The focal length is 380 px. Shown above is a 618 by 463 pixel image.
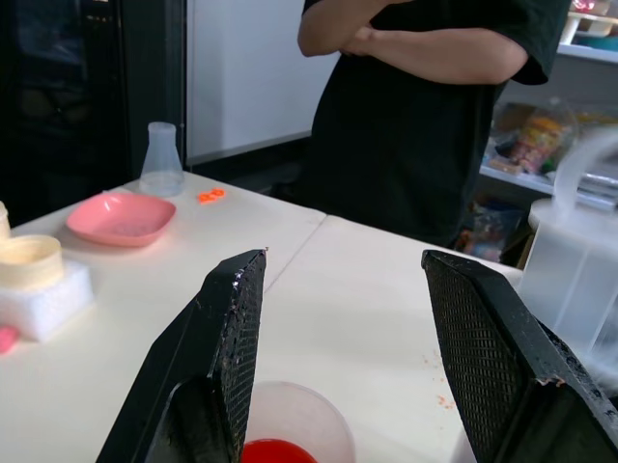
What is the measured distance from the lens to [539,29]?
2.016 ft

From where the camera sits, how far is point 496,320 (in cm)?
6.7

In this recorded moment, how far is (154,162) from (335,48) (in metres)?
0.41

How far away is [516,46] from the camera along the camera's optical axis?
613mm

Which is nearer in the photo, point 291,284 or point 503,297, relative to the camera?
point 503,297

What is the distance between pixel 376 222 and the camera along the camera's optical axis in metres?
0.81

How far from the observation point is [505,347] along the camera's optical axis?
6.4 cm

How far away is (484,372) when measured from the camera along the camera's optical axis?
7.0cm

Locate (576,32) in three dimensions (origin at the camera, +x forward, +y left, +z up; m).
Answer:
(1.327, -0.951, 0.713)

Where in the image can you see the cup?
(289, 424)

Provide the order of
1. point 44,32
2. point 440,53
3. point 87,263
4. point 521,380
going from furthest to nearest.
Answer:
point 44,32 → point 440,53 → point 87,263 → point 521,380

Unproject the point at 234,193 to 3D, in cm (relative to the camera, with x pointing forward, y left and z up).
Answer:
(79.5, 15.3, 8.3)

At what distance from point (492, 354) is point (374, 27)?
807mm

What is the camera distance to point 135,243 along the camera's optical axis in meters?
0.55

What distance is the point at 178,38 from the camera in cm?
98.7

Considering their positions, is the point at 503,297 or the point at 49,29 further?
the point at 49,29

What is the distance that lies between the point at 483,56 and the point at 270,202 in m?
0.47

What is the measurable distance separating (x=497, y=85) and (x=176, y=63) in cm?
78.6
